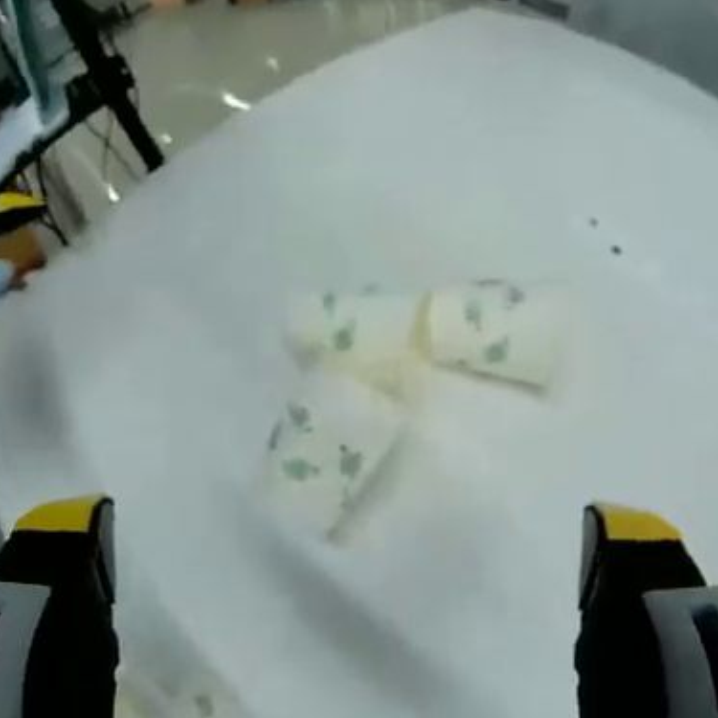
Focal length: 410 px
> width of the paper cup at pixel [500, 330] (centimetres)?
5.6 cm
